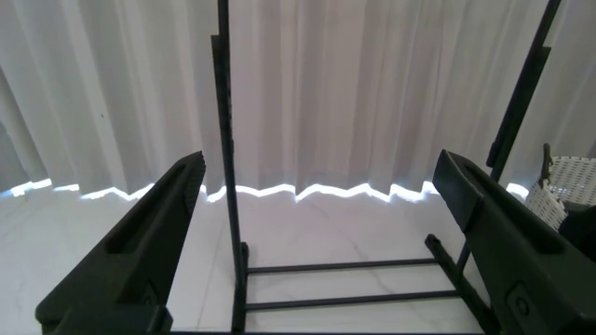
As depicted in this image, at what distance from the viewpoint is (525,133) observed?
4.525 ft

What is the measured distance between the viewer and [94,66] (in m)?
1.086

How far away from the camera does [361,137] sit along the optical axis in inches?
52.11

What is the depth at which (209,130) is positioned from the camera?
1252 mm

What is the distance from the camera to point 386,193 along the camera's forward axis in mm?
1429

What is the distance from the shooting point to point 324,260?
3.599 ft

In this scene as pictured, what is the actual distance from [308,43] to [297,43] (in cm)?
4.3

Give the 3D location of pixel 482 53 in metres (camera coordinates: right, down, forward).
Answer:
(0.754, -0.469, 1.217)

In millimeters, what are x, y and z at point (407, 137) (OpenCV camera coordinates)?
(488, -141, 1333)

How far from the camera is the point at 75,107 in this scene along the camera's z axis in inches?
45.78

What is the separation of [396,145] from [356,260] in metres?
0.538

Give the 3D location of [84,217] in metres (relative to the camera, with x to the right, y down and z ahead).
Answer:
(-0.847, 0.192, 1.202)

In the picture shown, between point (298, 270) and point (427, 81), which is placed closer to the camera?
point (298, 270)

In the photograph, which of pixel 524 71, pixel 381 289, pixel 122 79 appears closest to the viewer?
pixel 524 71

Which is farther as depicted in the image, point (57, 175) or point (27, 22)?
point (57, 175)

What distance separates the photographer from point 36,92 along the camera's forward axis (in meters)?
1.122

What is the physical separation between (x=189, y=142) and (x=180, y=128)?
6.8 centimetres

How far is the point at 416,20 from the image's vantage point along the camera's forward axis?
1.141 meters

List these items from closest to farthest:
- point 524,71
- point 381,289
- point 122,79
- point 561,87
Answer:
point 524,71 < point 381,289 < point 122,79 < point 561,87

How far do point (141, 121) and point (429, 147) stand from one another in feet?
4.062

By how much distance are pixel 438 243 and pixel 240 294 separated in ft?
2.473

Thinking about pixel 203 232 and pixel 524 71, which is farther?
pixel 203 232

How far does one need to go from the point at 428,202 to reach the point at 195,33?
122.8 centimetres
